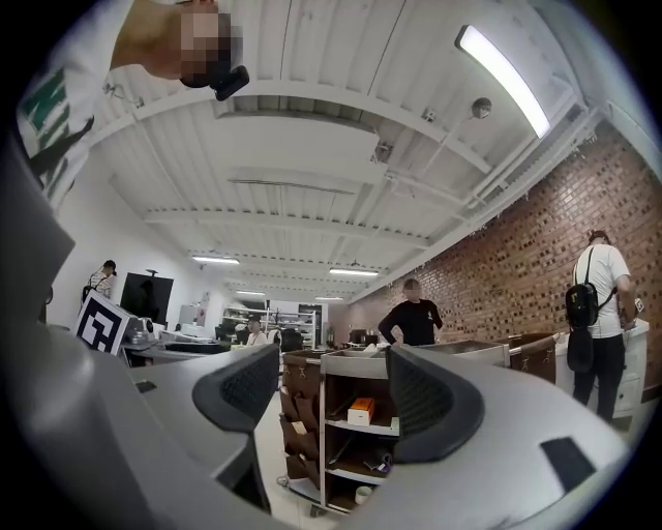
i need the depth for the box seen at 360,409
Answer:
0.52 m
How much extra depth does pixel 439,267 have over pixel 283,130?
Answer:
1.65 m
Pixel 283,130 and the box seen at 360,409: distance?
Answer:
1.85 m
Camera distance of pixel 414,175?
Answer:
1.58 m
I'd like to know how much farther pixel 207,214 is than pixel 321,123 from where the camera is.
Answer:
1.21 m
